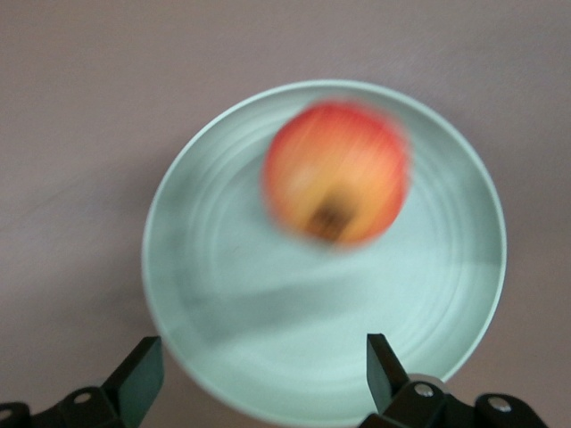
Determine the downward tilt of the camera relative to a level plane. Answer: 80°
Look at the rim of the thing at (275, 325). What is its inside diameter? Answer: 218mm
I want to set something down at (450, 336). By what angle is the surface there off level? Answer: 32°
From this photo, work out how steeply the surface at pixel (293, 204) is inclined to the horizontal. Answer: 31°
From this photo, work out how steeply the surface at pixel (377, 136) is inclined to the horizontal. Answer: 31°
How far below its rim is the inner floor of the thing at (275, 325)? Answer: 22mm
